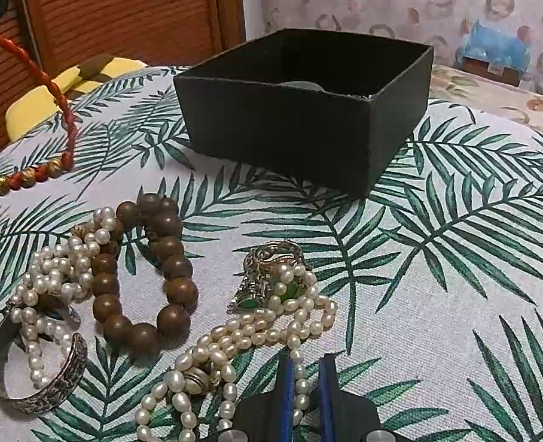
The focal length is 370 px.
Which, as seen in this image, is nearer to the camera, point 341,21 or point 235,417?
point 235,417

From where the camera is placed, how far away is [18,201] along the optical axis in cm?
25.0

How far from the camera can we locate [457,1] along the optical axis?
1507 mm

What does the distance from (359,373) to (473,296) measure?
0.202 ft

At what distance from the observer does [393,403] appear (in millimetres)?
109

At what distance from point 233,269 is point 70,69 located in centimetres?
71.2

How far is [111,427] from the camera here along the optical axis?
11.3 centimetres

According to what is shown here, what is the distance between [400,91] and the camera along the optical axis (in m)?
0.18

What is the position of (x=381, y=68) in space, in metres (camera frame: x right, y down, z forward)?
(0.080, -0.118, 0.254)

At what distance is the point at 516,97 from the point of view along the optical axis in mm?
983

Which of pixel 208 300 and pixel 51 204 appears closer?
pixel 208 300

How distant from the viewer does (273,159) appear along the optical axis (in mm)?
210

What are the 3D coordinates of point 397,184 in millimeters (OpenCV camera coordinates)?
(70, -22, 199)

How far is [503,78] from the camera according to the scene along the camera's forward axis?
55.97 inches

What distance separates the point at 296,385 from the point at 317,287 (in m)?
0.04

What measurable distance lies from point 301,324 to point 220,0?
1438mm

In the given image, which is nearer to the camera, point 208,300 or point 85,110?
point 208,300

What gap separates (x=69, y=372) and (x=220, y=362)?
68 mm

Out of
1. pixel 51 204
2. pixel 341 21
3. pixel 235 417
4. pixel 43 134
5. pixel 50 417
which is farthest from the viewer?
pixel 341 21

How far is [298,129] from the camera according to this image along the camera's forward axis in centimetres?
18.5

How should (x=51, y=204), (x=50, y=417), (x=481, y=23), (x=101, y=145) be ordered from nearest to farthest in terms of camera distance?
1. (x=50, y=417)
2. (x=51, y=204)
3. (x=101, y=145)
4. (x=481, y=23)

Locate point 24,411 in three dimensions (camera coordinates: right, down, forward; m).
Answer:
(-0.111, 0.076, 0.118)

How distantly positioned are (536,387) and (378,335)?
68 millimetres
